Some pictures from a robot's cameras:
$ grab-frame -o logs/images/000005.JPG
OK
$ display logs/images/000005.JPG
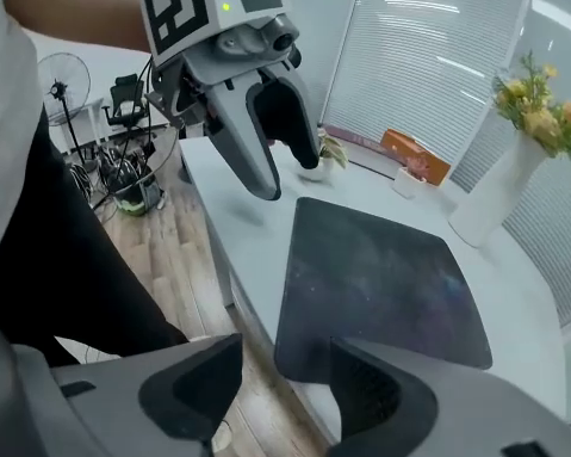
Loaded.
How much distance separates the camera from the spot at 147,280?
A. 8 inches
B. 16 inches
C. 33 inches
C
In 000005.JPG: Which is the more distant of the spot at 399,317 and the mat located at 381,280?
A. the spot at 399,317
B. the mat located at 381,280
B
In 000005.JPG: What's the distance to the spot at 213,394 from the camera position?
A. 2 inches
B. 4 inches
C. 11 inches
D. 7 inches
A
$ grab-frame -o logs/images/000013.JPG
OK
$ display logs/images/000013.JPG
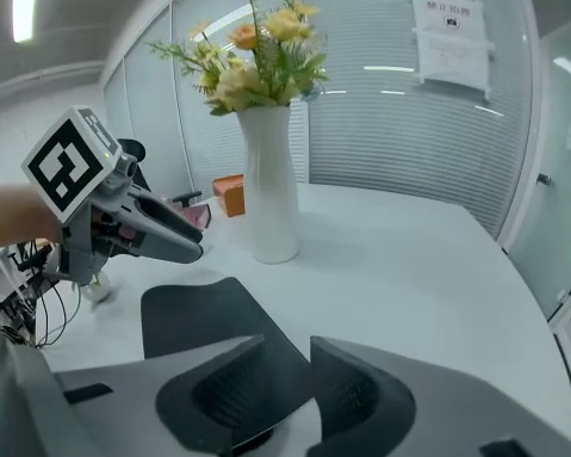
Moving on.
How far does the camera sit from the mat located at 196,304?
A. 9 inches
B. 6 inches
A
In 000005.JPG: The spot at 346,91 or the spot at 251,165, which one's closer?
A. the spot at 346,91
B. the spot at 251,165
B
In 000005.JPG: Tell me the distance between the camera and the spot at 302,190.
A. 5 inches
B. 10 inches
B
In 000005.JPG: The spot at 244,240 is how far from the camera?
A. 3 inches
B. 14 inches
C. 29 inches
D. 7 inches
D
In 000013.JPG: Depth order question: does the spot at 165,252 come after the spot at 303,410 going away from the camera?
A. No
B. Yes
B
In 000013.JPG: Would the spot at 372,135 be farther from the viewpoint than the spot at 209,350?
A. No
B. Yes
B
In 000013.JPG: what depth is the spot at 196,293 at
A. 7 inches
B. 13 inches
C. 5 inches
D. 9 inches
D
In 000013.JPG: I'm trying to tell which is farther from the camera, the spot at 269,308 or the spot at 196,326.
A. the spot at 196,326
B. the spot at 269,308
B
